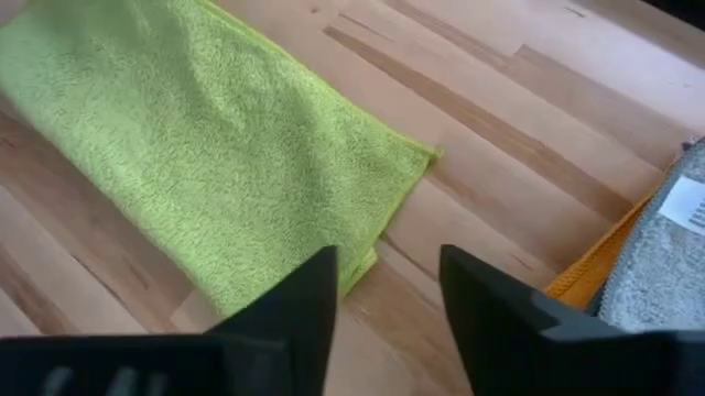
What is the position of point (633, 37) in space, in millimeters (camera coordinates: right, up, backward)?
(181, 107, -233)

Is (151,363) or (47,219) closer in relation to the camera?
(151,363)

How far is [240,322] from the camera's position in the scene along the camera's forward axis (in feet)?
0.199

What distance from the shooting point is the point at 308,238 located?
0.722ft

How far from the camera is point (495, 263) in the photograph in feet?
0.684

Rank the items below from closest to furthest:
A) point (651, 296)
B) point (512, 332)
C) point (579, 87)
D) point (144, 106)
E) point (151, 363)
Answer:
point (151, 363), point (512, 332), point (651, 296), point (579, 87), point (144, 106)

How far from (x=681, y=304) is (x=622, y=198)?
88 mm

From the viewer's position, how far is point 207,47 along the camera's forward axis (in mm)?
256

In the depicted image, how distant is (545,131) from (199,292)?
23.7 cm

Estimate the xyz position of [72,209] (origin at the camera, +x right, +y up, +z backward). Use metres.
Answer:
(-0.193, -0.007, -0.237)

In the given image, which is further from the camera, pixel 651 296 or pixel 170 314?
pixel 170 314

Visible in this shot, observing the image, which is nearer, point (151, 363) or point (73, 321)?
point (151, 363)

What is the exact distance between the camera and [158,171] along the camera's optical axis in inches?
9.37

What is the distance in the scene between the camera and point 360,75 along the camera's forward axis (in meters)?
0.242

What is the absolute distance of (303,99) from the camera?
241 mm

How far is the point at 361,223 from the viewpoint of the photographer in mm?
219

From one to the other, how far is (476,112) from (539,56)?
0.059 m

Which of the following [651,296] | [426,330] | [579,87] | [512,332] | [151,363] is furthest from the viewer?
[579,87]

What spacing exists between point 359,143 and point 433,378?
14.6 centimetres

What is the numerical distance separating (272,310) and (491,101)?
21.2 centimetres

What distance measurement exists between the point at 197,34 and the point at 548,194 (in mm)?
265

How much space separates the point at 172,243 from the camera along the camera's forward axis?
0.226m

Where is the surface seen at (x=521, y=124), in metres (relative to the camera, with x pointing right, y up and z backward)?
(0.103, 0.047, -0.226)

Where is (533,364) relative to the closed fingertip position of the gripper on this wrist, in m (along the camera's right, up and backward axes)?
(0.018, -0.009, 0.051)

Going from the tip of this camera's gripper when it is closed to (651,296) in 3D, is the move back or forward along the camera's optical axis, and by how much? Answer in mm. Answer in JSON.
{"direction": "forward", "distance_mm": 32}

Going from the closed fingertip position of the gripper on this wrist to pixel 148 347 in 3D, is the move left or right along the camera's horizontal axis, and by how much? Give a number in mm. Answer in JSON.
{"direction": "left", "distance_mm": 31}

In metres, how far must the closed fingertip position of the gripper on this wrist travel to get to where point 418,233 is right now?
0.109
